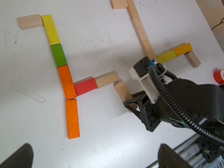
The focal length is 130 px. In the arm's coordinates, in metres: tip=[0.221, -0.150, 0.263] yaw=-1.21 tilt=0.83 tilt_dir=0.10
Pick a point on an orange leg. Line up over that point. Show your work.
Orange leg: pixel (73, 119)
Spot straight below the gripper: (69, 132)
Offset right in the picture ≈ 0.007 m
Offset up in the picture ≈ 0.028 m
Picture right, in the arm's axes = (cos(yaw), sin(yaw)) = (cos(-1.21), sin(-1.21)) = (0.353, -0.936)
Picture up, in the arm's axes = (-sin(yaw), cos(yaw)) = (0.936, 0.353)
Move = offset right · picture right + offset up · picture up = 0.007 · (0.353, -0.936) + 0.028 · (0.936, 0.353) = (0.029, 0.003) m
Target = tip + move = (0.221, -0.150) + (0.029, 0.003) = (0.250, -0.147) m
Length of the move = √(0.029² + 0.003²) = 0.029 m
Lined up before the move (within 0.02 m)? 0.029 ≥ 0.02, so no
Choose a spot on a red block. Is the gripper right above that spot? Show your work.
Red block: pixel (85, 86)
Spot straight below the gripper: (69, 132)
Offset right in the picture ≈ 0.036 m
Offset up in the picture ≈ 0.110 m
Picture right, in the arm's axes = (cos(yaw), sin(yaw)) = (cos(-1.21), sin(-1.21)) = (0.353, -0.936)
Picture up, in the arm's axes = (-sin(yaw), cos(yaw)) = (0.936, 0.353)
Move = offset right · picture right + offset up · picture up = 0.036 · (0.353, -0.936) + 0.110 · (0.936, 0.353) = (0.116, 0.005) m
Target = tip + move = (0.221, -0.150) + (0.116, 0.005) = (0.337, -0.145) m
Length of the move = √(0.116² + 0.005²) = 0.116 m
Lined up (within 0.02 m)? 0.116 ≥ 0.02, so no
